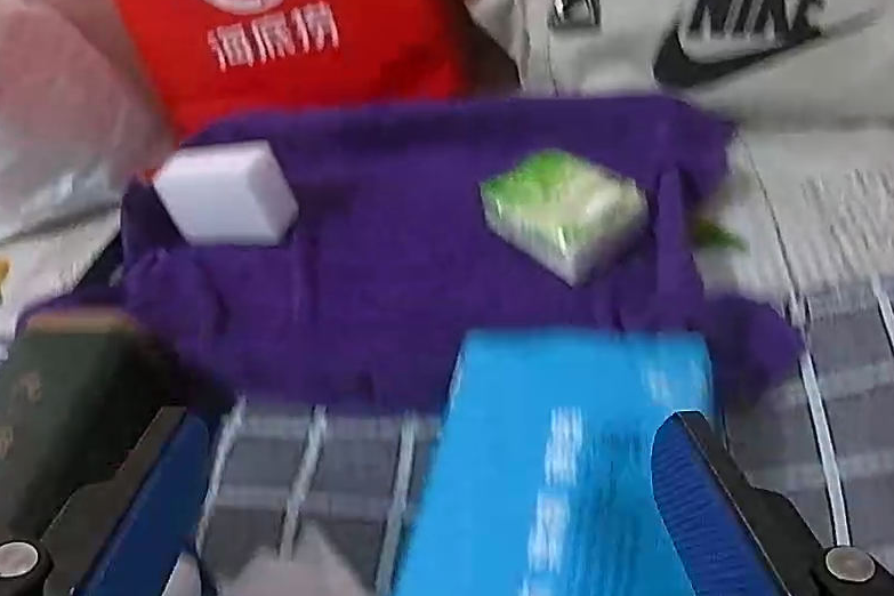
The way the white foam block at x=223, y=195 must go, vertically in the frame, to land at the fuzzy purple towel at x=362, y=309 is down.
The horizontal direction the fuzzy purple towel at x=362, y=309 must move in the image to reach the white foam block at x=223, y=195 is left.
